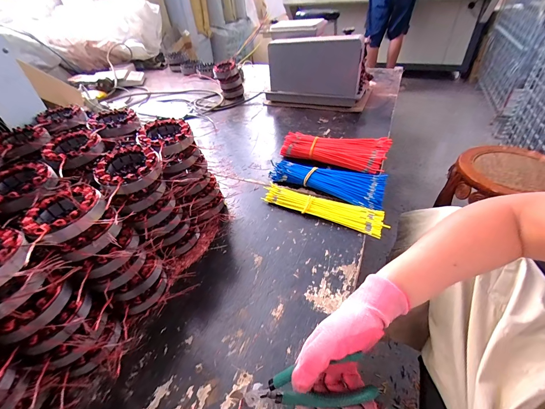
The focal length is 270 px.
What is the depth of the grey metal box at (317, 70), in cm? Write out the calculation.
Endpoints: (268, 67), (363, 67)
Physical size ≈ 30.4 cm
Apparent size = 363 − 268 = 95 px
Depth = focal length × physical size / apparent size = 270 × 30.4 / 95 = 86.4 cm
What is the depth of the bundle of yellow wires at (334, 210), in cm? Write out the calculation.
Endpoints: (265, 187), (389, 228)
Physical size ≈ 26.5 cm
Apparent size = √((389 − 265)² + (228 − 187)²) = 131 px
Depth = focal length × physical size / apparent size = 270 × 26.5 / 131 = 54.6 cm
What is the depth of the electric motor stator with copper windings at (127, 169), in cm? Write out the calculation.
Endpoints: (93, 170), (161, 170)
Physical size ≈ 10.0 cm
Apparent size = 161 − 93 = 68 px
Depth = focal length × physical size / apparent size = 270 × 10.0 / 68 = 39.7 cm
